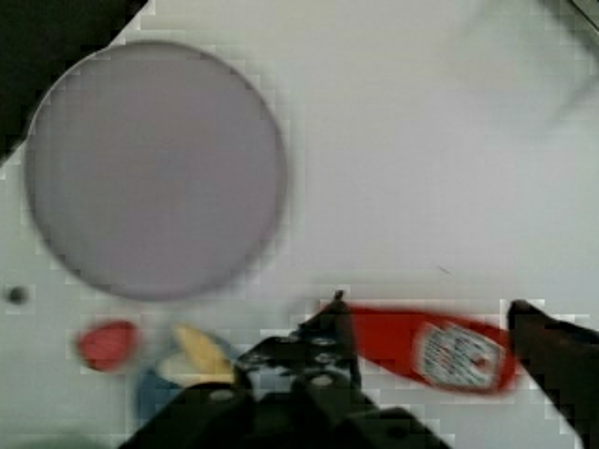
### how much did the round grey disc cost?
Can't tell its price from the photo.

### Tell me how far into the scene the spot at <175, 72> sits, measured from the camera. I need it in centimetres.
43.0 centimeters.

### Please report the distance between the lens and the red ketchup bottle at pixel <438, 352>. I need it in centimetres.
43.9 centimeters.

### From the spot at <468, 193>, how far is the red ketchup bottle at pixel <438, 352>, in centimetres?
12.5 centimeters.

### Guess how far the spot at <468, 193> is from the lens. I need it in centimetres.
44.4 centimeters.

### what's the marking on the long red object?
a whitish label with dark print

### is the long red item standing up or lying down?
It's lying on its side.

